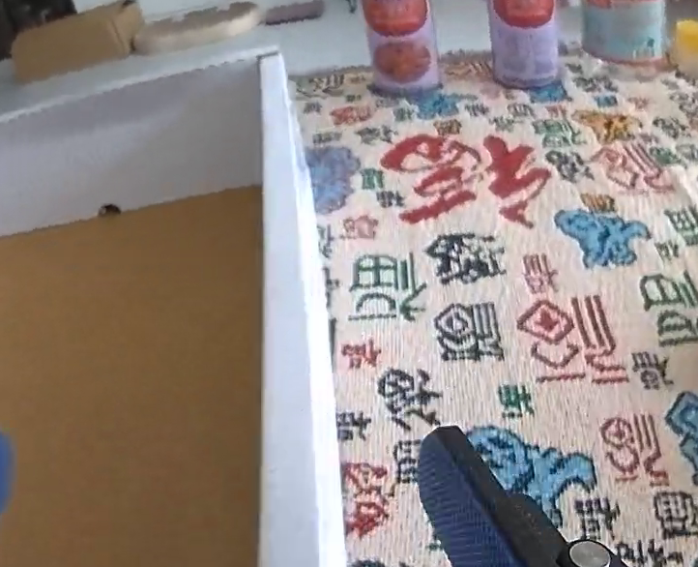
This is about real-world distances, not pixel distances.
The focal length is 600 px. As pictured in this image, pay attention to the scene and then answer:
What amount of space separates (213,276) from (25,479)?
0.167 meters

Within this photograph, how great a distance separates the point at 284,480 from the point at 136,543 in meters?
0.129

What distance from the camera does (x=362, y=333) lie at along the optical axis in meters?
0.321

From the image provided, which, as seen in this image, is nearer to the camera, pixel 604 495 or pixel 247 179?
pixel 604 495

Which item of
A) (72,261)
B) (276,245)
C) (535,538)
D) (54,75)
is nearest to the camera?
(535,538)

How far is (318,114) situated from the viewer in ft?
1.726

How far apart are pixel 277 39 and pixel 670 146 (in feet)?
6.964

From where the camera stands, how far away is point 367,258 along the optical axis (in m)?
0.367

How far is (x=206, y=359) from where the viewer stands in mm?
312

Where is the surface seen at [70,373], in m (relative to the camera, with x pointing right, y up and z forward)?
(-0.157, -0.053, 0.311)

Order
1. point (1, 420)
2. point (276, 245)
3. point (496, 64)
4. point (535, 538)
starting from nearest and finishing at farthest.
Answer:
point (535, 538) < point (276, 245) < point (1, 420) < point (496, 64)

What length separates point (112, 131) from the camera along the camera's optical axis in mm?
390

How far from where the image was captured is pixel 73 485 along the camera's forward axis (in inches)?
10.03

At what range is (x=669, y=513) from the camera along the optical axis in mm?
218

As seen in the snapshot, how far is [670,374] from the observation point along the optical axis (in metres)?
0.271

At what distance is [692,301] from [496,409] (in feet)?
0.464

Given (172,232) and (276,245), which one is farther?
(172,232)

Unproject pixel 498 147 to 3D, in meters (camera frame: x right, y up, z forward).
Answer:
(0.118, 0.102, 0.444)

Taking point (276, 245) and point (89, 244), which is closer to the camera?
point (276, 245)

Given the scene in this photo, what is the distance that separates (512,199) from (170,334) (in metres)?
0.239

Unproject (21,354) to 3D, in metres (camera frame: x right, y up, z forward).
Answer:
(-0.199, -0.046, 0.326)

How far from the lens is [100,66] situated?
2.492 metres

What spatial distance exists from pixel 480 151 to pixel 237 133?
0.185m
